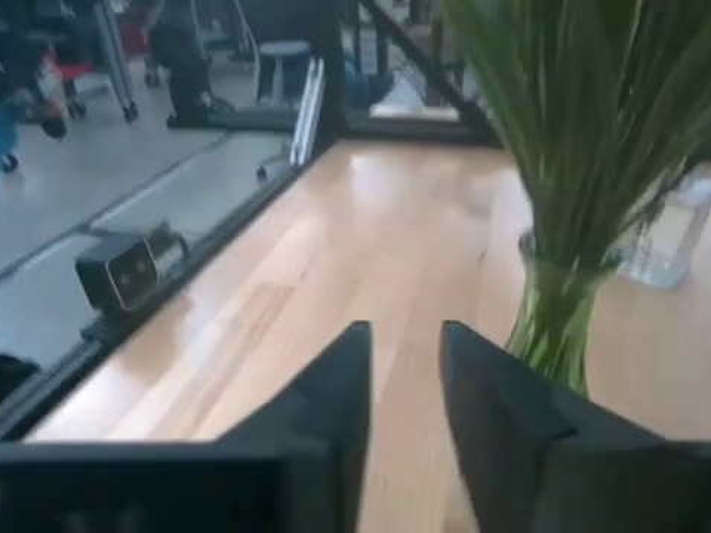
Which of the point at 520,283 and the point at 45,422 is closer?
the point at 45,422

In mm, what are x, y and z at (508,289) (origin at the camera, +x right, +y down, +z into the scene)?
(118, 18, 365)

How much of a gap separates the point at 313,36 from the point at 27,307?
171.1 centimetres

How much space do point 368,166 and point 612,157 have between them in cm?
47.1

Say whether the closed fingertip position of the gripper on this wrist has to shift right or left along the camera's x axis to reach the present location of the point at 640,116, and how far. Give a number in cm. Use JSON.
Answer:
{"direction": "right", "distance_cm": 6.3}

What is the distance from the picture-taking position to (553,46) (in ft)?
0.411

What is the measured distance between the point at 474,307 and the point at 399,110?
47.4cm

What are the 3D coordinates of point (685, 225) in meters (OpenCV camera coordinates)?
(0.242, -0.030, 0.340)

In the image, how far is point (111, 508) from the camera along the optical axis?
3.4 centimetres

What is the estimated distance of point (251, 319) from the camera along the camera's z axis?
1.148 ft

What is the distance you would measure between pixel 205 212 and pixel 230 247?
2.025m

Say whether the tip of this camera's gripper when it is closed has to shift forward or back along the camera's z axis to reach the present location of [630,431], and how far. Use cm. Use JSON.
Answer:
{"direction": "back", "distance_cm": 5.0}

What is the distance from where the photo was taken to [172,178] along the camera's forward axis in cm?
275.6

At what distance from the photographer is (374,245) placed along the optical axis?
0.432 m

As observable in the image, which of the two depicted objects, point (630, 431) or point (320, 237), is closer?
point (630, 431)

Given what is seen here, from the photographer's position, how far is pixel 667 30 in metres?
0.113

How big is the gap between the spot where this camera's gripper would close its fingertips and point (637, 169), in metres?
0.088

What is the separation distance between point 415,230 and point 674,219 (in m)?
0.210

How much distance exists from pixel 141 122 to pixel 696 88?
404.8 cm

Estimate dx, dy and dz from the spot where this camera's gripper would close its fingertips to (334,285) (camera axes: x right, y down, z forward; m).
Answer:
(-0.031, -0.003, 0.274)

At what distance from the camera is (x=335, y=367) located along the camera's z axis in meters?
0.078

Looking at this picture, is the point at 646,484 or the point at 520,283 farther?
the point at 520,283

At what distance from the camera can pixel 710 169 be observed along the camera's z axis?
0.532 meters

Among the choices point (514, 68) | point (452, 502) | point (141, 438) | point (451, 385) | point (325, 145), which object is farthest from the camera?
point (325, 145)

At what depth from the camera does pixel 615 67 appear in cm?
12.0

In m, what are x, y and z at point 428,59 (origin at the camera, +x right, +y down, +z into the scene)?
(0.094, -0.264, 0.602)

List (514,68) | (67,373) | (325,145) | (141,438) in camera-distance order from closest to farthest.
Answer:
(514,68), (141,438), (67,373), (325,145)
